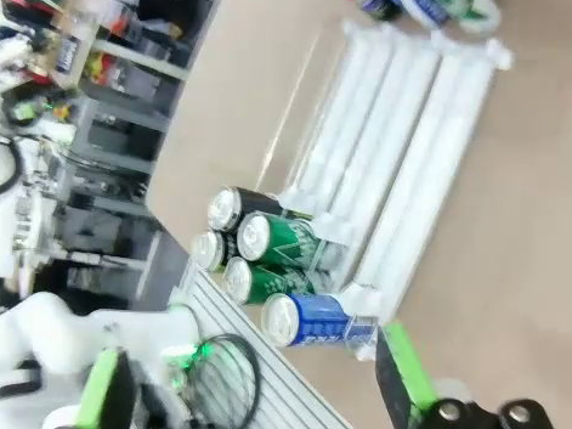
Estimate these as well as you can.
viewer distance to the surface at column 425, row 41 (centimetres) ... 50
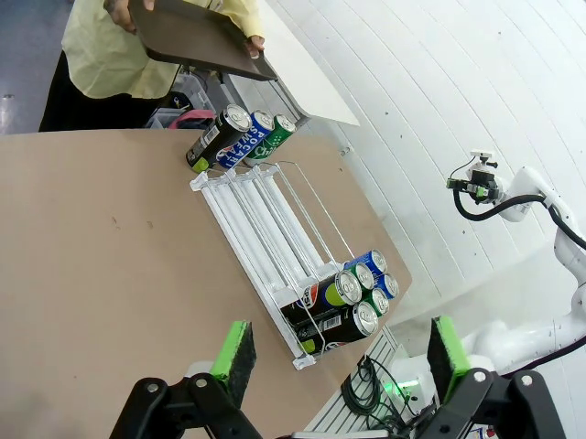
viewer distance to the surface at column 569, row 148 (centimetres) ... 133
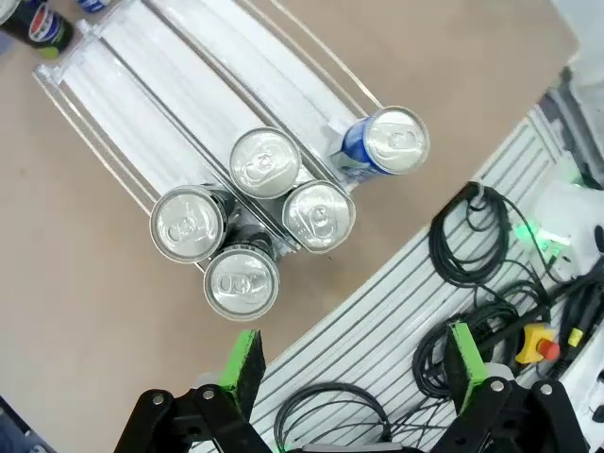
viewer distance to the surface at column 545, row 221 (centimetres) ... 53
